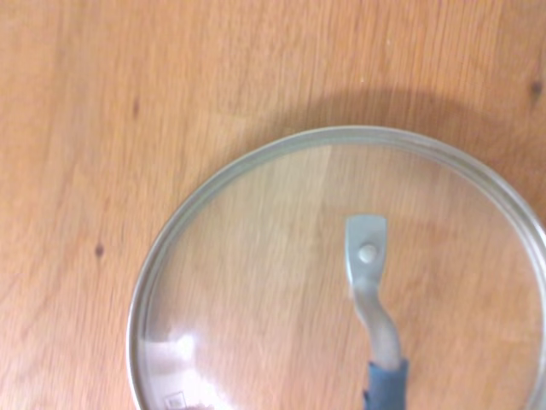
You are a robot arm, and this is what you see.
Question: Need depth of the point at column 98, row 354 from the camera.
[1] 100 millimetres [2] 218 millimetres [3] 148 millimetres [4] 67 millimetres
Answer: [2] 218 millimetres

Question: i need the depth for the point at column 92, row 210
[1] 106 millimetres [2] 210 millimetres
Answer: [2] 210 millimetres

Question: Give me the range from the camera to the point at column 23, row 176.
[1] 306 millimetres [2] 141 millimetres [3] 451 millimetres [4] 207 millimetres
Answer: [4] 207 millimetres

Question: Distance of the point at column 467, row 248 from the lens?
[1] 128 millimetres [2] 216 millimetres
Answer: [2] 216 millimetres

Question: Let me know the depth of the point at column 453, row 259.
[1] 144 millimetres [2] 217 millimetres
Answer: [2] 217 millimetres

Question: Camera-to-point at column 50, row 114 range?
[1] 204 millimetres [2] 119 millimetres
Answer: [1] 204 millimetres

Question: How far apart, point to point, are the point at column 453, row 259 and the point at column 65, row 288?
[1] 336 millimetres [2] 79 millimetres [3] 163 millimetres [4] 694 millimetres
Answer: [3] 163 millimetres

Question: Guess how far the point at column 65, row 288 is from the lens.
[1] 214 millimetres [2] 391 millimetres
Answer: [1] 214 millimetres

